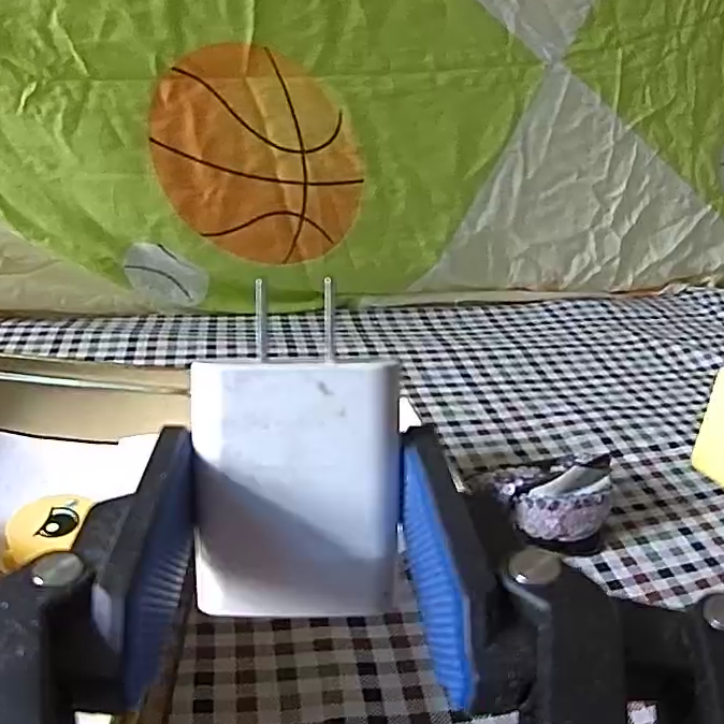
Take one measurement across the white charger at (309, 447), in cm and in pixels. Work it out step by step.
True size: about 3.5 cm
Edge pixels: (193, 447), (399, 447)
Size in pixels = 399 - 193 = 206 px
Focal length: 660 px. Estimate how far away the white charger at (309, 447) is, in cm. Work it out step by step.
Depth = focal length * true size / size in pixels = 660 * 3.5 / 206 = 11.2 cm
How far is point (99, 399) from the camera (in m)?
0.307
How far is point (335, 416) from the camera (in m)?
0.109
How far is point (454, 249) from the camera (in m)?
0.509
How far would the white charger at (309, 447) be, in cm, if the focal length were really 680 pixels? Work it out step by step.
Depth = focal length * true size / size in pixels = 680 * 3.5 / 206 = 11.6 cm
